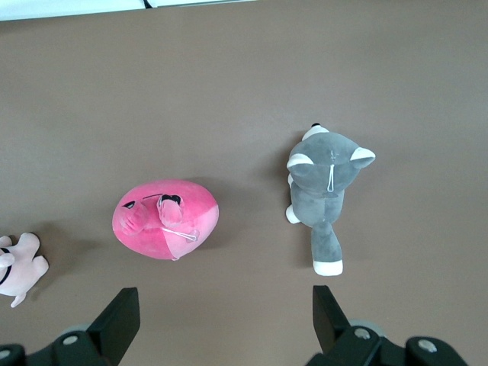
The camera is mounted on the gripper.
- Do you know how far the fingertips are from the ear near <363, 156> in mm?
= 368
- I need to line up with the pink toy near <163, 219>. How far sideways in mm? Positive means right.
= -108
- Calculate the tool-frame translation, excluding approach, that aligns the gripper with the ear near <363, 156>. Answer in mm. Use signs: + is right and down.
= (197, -68)
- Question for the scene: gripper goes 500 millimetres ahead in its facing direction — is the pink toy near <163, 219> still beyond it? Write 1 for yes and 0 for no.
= 0
